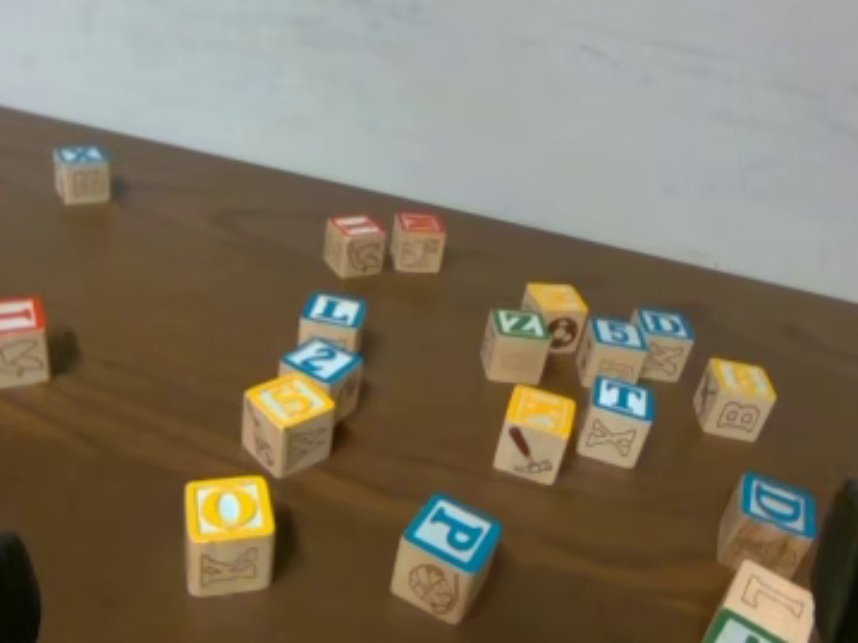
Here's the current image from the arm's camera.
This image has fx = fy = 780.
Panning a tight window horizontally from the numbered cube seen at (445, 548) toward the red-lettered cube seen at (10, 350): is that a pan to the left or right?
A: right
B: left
B
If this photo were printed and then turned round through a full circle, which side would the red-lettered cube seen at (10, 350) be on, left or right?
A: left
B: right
A
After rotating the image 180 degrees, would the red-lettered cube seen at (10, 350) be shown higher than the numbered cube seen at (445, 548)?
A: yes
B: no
B
